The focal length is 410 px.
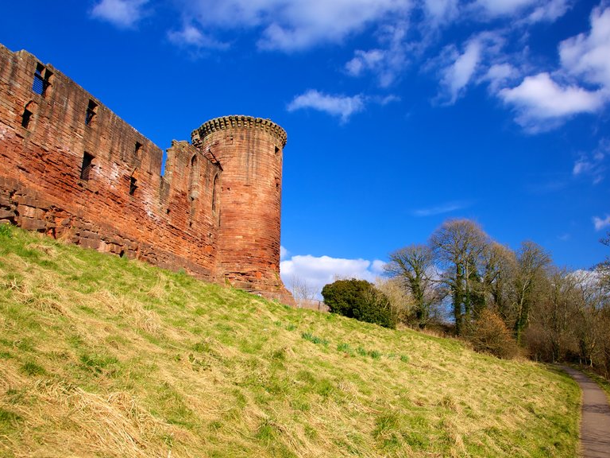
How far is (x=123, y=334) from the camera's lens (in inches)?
310

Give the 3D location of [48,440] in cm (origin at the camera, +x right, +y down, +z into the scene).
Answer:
(-258, 214, 435)

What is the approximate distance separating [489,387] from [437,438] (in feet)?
25.1

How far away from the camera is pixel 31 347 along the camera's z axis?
5.98m

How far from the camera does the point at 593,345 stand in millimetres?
30047

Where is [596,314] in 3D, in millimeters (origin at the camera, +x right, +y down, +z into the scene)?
(24396, 7160, 32335)

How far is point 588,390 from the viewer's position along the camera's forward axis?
18.1 meters

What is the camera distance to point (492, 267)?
120ft

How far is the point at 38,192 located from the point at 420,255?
106 ft

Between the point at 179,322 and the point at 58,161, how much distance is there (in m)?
7.98

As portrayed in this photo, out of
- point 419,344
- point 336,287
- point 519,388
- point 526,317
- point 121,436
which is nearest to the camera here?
point 121,436

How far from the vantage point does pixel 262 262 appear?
22.2 meters

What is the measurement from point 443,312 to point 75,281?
111 ft

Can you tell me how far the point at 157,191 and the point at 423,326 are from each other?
1021 inches

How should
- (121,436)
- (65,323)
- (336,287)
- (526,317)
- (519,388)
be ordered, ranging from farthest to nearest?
1. (526,317)
2. (336,287)
3. (519,388)
4. (65,323)
5. (121,436)

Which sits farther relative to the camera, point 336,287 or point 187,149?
point 336,287

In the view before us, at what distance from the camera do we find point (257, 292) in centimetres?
2158

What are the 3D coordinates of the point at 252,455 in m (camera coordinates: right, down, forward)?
(-0.68, 2.97, 5.44)

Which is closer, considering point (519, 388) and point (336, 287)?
point (519, 388)

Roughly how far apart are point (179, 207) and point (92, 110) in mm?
5857

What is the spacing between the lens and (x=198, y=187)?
21628 mm

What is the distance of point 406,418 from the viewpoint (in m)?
8.03

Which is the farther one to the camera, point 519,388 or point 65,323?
point 519,388
